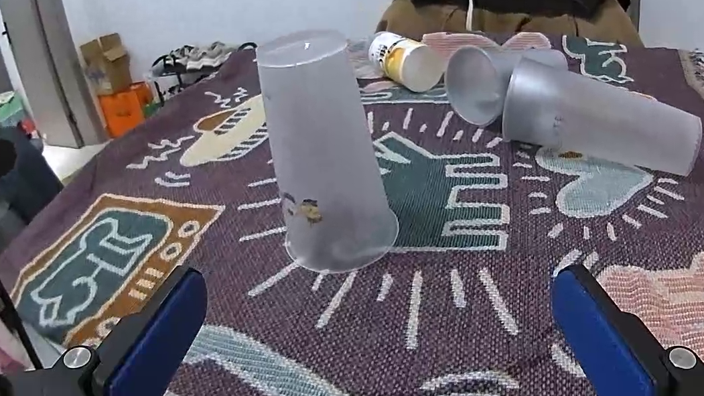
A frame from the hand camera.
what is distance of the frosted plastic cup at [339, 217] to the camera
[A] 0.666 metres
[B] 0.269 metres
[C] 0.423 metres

B

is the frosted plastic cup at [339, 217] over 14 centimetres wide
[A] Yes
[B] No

B

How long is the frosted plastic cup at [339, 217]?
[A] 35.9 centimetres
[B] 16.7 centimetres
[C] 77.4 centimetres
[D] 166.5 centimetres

B

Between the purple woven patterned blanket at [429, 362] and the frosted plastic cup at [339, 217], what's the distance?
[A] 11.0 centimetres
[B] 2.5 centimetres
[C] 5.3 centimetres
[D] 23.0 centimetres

A

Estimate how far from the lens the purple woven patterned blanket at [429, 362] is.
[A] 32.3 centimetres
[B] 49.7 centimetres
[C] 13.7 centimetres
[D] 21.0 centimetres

D

